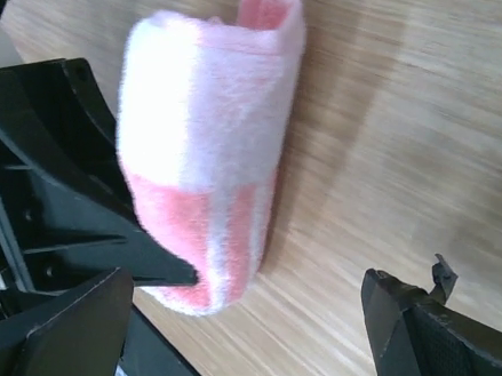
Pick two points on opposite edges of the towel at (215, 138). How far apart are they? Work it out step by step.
Physical size ≈ 6.3 cm
Edges: (118, 119), (280, 151)
Size in the image = √((280 − 118)² + (151 − 119)²) = 165 px
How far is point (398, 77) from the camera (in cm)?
14.6
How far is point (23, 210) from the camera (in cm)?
20.4
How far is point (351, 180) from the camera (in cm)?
17.3
